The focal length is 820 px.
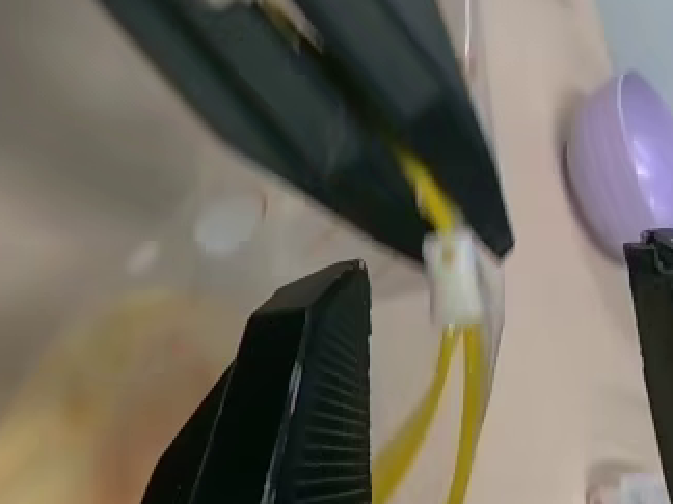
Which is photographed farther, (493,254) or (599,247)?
(599,247)

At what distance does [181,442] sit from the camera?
0.247ft

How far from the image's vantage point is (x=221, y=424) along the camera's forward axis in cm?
7.4

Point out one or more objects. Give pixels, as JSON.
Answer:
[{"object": "orange snack", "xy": [46, 478]}]

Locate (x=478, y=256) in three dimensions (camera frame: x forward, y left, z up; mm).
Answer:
(118, -20, -1)

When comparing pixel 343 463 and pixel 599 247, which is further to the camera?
pixel 599 247

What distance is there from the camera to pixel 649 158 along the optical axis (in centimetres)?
48.5

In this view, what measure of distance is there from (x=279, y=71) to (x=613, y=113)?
0.384 m

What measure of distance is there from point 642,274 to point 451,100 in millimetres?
35

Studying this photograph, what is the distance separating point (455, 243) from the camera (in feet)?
0.382

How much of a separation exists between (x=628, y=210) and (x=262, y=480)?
408 mm

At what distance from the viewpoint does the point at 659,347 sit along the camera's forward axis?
0.272ft

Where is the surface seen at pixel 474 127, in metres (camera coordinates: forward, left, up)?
(0.114, -0.019, 0.017)

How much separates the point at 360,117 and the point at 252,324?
0.127 feet

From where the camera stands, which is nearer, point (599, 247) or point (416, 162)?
point (416, 162)

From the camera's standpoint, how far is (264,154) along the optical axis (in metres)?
0.113

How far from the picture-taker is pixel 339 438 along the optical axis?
8.3cm

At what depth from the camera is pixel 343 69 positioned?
4.25 inches
